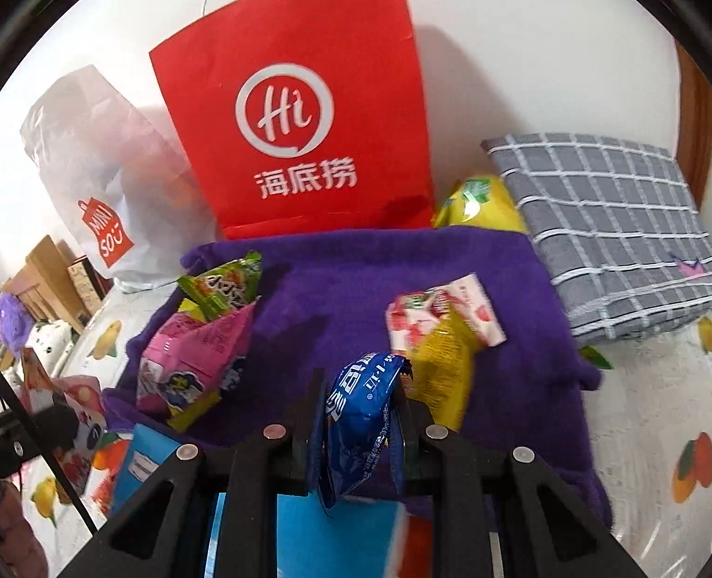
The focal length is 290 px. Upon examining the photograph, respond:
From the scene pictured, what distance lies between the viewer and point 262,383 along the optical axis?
0.643 ft

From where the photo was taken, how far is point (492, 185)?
0.828 feet

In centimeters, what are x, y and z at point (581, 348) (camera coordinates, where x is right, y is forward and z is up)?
(16.4, 15.8, -4.0)

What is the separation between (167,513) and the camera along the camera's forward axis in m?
0.038

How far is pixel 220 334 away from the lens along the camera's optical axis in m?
0.171

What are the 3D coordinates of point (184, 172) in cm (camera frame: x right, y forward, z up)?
(-20.3, 27.8, 14.2)

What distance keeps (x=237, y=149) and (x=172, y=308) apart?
162 millimetres

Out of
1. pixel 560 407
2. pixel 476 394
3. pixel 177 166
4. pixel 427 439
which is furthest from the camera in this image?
pixel 177 166

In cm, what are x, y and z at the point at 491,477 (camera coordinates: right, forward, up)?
(3.8, 6.0, -5.1)

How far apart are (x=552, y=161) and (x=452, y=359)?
25.0 cm

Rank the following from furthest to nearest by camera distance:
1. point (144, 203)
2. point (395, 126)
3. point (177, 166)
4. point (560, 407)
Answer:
point (177, 166), point (144, 203), point (395, 126), point (560, 407)

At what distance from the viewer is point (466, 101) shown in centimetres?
26.9

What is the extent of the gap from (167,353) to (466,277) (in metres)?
0.221

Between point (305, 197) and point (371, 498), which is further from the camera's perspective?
point (305, 197)

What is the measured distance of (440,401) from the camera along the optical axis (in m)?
0.130

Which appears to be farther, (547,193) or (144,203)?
(144,203)

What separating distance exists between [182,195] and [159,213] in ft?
0.116

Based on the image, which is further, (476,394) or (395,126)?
(395,126)

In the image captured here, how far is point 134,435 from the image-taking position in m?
0.115

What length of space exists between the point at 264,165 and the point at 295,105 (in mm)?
65

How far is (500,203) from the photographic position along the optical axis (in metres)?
0.237

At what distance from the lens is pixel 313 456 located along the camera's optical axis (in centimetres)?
7.0

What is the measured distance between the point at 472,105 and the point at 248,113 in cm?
24.9
